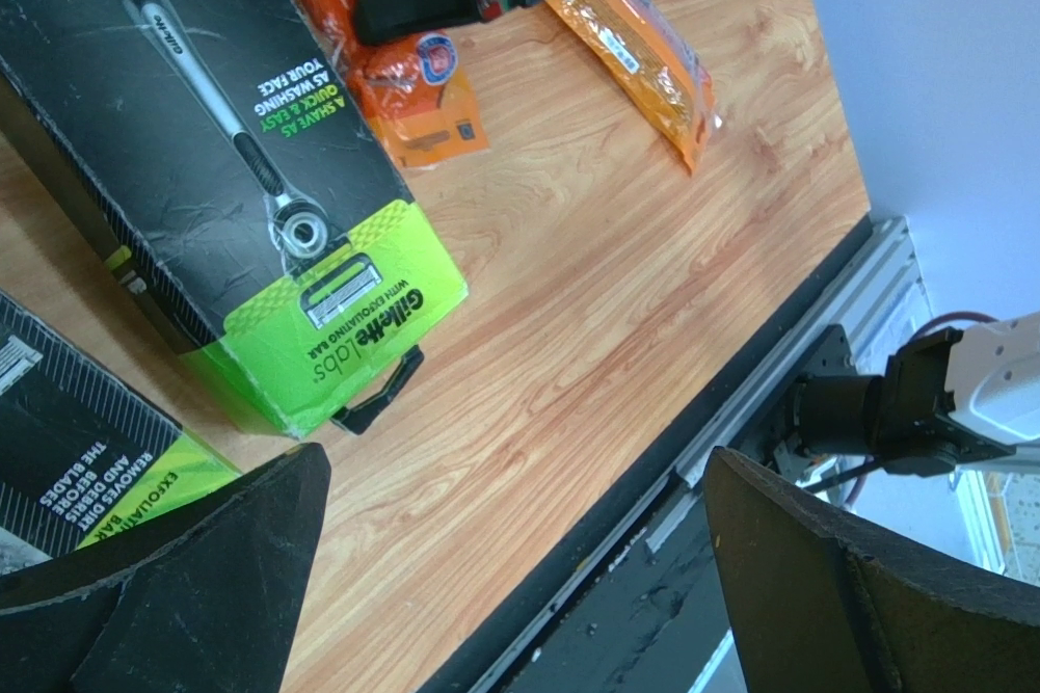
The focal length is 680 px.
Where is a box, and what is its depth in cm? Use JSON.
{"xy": [169, 106], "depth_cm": 21.4}
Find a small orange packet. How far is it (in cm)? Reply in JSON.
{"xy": [649, 59], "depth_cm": 41.7}
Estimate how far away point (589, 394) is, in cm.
40.6
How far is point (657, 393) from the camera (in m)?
0.445
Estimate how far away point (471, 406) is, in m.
0.350
